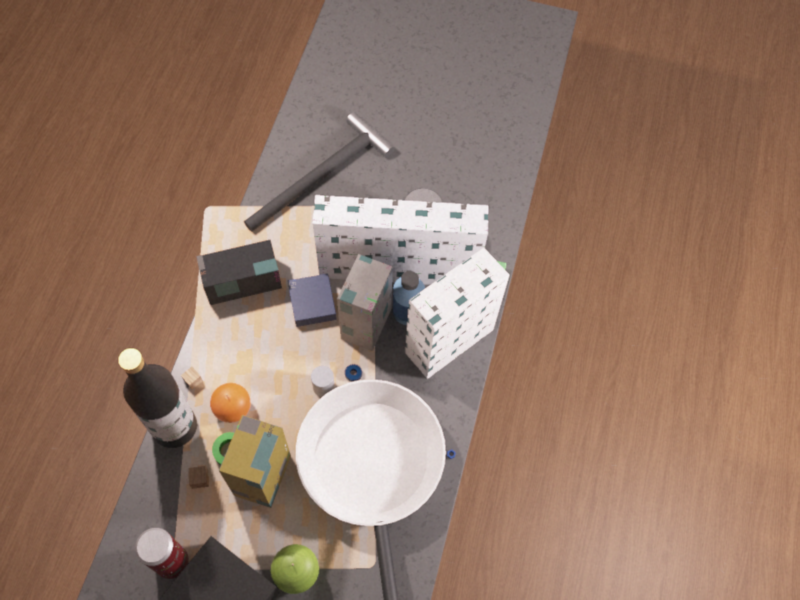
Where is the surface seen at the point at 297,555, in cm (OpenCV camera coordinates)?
(-15.4, 38.4, 135.8)

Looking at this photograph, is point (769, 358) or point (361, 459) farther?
point (769, 358)

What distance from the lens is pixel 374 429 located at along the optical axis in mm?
1508

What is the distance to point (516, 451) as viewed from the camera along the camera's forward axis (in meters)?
2.14

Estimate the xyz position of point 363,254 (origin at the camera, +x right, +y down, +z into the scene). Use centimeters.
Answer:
(-6.2, -7.8, 154.1)

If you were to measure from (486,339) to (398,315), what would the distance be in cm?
16.1

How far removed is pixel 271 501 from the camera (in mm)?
1437

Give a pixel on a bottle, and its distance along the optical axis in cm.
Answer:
(404, 294), 150.8 cm

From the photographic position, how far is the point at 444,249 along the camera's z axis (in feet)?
4.95

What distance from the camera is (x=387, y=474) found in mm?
1476

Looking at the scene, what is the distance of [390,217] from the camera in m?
1.46

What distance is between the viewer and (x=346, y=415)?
1518mm

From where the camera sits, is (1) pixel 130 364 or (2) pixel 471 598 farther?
(2) pixel 471 598

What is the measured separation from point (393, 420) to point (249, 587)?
354 mm

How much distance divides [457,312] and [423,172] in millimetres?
449

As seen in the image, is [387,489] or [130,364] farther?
[387,489]

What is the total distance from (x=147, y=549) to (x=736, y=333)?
159.2cm

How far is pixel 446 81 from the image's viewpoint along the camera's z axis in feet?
6.00
